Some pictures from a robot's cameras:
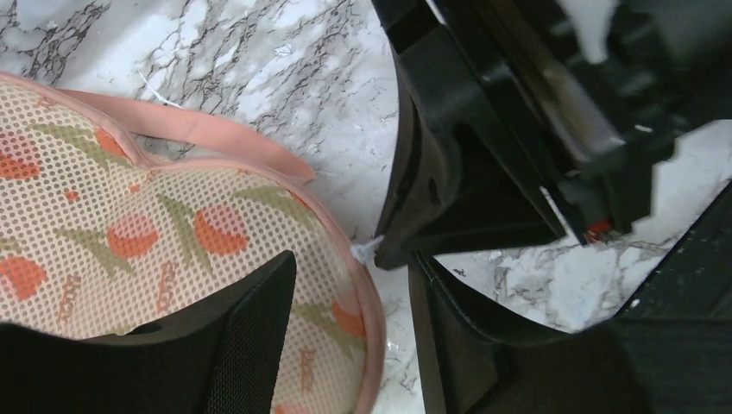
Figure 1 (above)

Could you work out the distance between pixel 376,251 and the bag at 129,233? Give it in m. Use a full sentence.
Taking depth into account, pixel 376,251 and the bag at 129,233 are 0.115 m apart.
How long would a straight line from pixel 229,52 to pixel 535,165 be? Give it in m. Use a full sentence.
A straight line from pixel 229,52 to pixel 535,165 would be 0.220 m long.
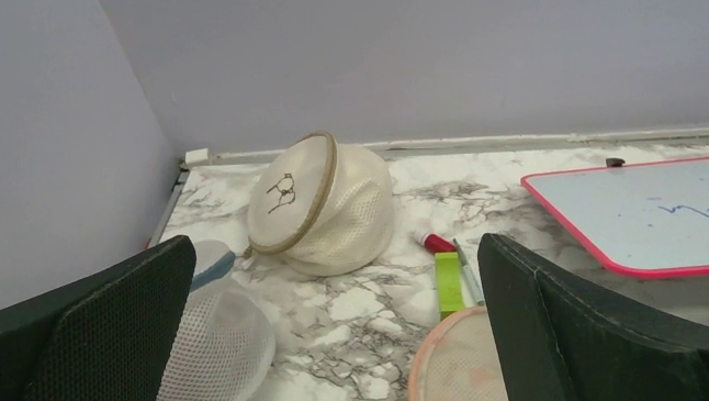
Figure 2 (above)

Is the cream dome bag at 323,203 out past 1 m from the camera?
No.
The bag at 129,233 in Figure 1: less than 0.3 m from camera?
Yes.
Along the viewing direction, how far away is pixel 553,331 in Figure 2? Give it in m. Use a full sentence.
Seen from the camera, pixel 553,331 in Figure 2 lies at a depth of 0.095 m.
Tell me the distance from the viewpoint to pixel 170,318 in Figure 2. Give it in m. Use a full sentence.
Pixel 170,318 in Figure 2 has a depth from the camera of 0.130 m.
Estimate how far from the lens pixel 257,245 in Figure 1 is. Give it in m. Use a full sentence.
Pixel 257,245 in Figure 1 has a depth from the camera of 0.162 m.
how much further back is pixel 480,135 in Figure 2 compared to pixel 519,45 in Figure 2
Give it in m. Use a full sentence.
Along the optical axis, pixel 480,135 in Figure 2 is offset behind pixel 519,45 in Figure 2 by 0.104 m.
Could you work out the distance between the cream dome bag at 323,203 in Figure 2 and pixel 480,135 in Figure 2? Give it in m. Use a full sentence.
In the real scene, the cream dome bag at 323,203 in Figure 2 and pixel 480,135 in Figure 2 are separated by 0.326 m, point to point.
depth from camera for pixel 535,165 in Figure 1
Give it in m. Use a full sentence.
The distance from the camera to pixel 535,165 in Figure 1 comes out to 0.090 m.
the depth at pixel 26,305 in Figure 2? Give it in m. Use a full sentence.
In camera coordinates, pixel 26,305 in Figure 2 has a depth of 0.088 m.
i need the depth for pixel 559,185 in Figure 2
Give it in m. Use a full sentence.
Pixel 559,185 in Figure 2 has a depth from the camera of 0.540 m.
